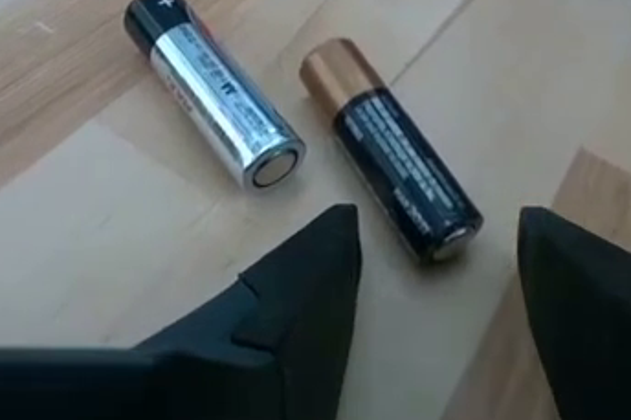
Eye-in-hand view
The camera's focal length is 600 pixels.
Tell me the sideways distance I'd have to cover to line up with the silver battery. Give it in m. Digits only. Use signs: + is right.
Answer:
-0.043
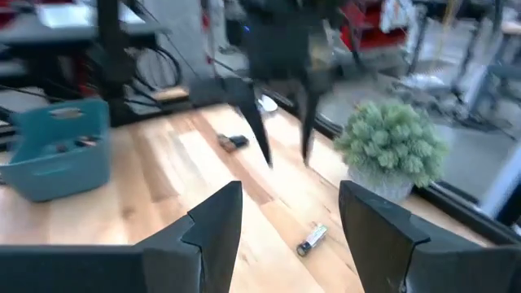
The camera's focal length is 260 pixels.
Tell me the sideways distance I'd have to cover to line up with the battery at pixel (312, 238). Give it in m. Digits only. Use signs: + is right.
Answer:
0.049
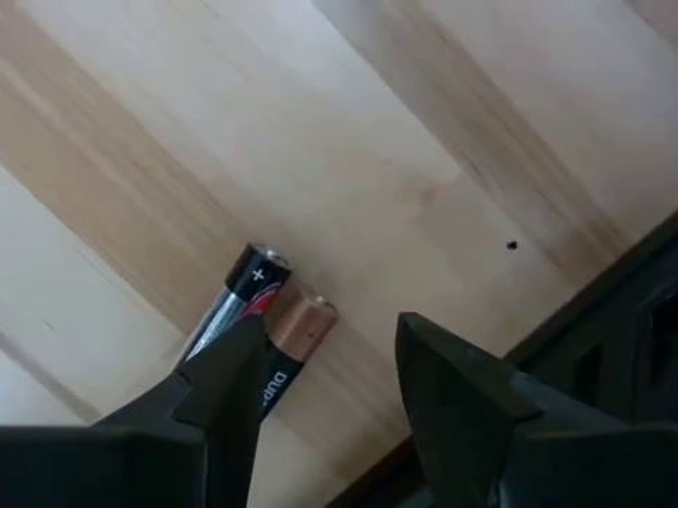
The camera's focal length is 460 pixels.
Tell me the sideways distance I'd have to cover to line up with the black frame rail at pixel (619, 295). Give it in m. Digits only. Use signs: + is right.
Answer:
0.077
